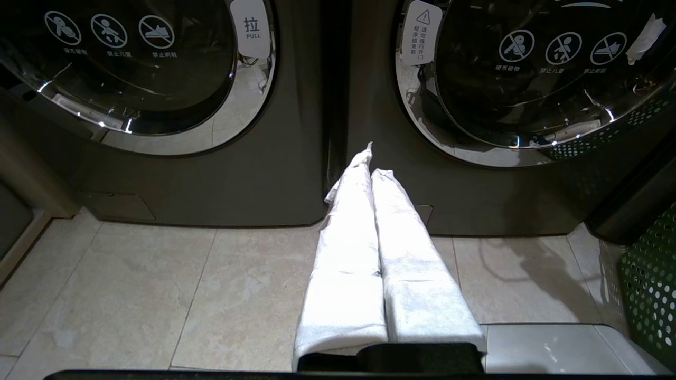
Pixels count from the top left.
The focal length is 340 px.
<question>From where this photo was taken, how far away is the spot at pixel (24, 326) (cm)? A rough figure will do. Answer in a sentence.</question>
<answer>I'd say 82 cm.</answer>
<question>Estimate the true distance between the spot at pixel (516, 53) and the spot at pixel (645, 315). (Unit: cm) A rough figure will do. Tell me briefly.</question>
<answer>Approximately 68 cm.</answer>
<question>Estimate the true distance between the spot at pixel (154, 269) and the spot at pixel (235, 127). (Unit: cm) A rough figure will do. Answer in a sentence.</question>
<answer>The distance is about 48 cm.</answer>
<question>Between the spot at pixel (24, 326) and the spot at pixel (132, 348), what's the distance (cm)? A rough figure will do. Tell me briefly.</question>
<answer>Estimated: 27 cm.</answer>
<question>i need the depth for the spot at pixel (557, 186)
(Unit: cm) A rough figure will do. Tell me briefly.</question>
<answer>Somewhere near 82 cm.</answer>
